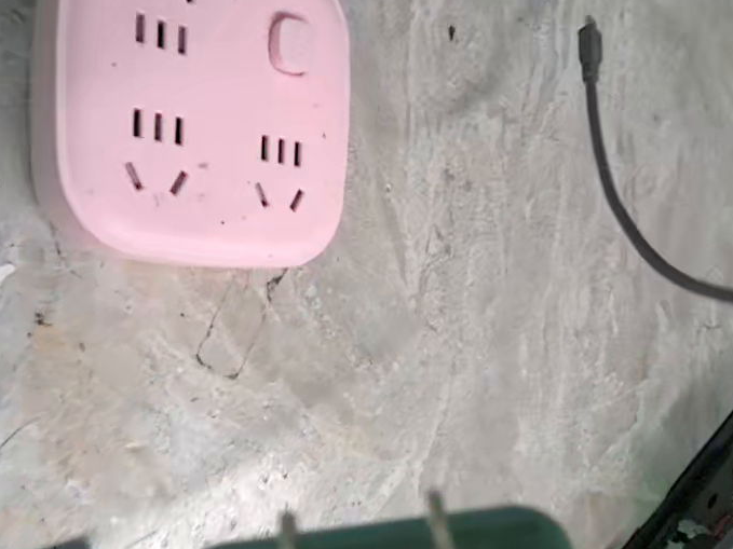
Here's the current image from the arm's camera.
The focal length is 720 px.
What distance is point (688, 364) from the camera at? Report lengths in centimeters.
Its depth is about 47.4 centimeters.

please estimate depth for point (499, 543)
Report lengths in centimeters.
Depth: 7.2 centimeters.

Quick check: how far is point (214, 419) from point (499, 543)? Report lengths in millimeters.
The distance is about 205 millimeters.

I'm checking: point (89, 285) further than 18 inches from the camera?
Nope

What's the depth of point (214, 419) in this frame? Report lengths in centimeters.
That's 26.4 centimeters.

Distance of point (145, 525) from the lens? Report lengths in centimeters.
I'd say 24.8 centimeters.

